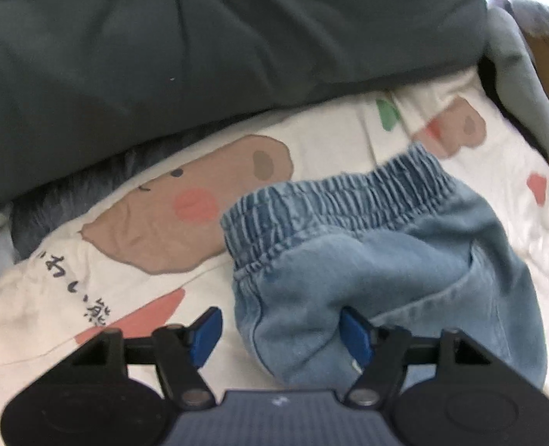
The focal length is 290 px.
[INFO] d(the light blue denim trousers near (392, 251), the printed bed sheet near (321, 135)) (cm): 15.9
[INFO] d(the spot at pixel (429, 148), the spot at pixel (225, 326)) (cm): 29.6
[INFO] d(the spot at pixel (410, 90), the spot at pixel (314, 292)) (cm): 31.3
[INFO] d(the spot at pixel (133, 211), the spot at pixel (461, 170)) (cm): 36.0
[INFO] sensor-to-light blue denim trousers near (392, 251) distance (cm): 15.2
[INFO] the spot at pixel (133, 211) z-depth (cm): 22.4
